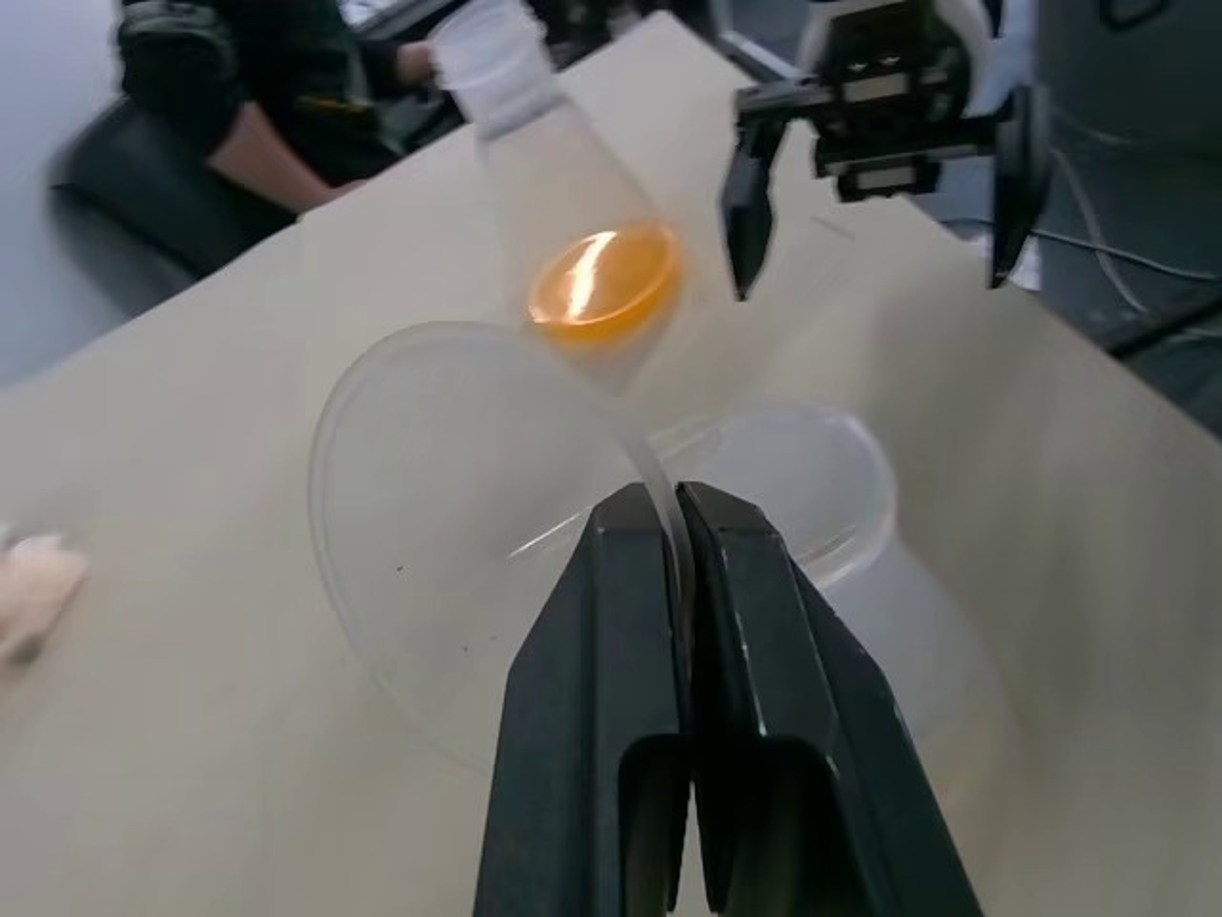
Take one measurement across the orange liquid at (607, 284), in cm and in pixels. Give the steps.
Physical span ≈ 9.0 cm
Edge pixels: (529, 306), (680, 264)
Apparent span = √((680 − 529)² + (306 − 264)²) = 157 px
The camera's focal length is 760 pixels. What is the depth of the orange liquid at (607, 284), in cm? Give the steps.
Depth = focal length × physical span / apparent span = 760 × 9.0 / 157 = 43.6 cm
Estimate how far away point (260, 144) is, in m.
0.941
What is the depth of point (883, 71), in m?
0.254
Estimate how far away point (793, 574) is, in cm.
7.2
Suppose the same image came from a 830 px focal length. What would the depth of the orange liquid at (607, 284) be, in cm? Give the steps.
Depth = focal length × physical span / apparent span = 830 × 9.0 / 157 = 47.6 cm
